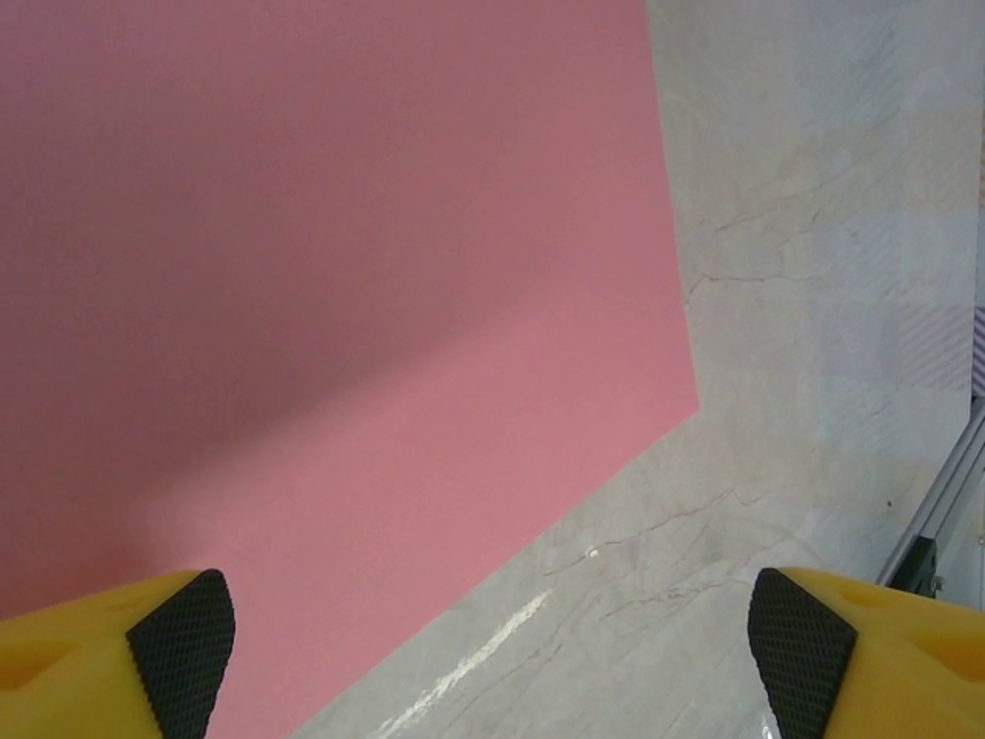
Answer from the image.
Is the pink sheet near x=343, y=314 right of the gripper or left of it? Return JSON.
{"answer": "left"}
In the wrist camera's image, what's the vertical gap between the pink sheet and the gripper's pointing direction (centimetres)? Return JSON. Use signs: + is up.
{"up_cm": 3}
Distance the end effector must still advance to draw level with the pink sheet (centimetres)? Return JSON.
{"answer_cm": 4}
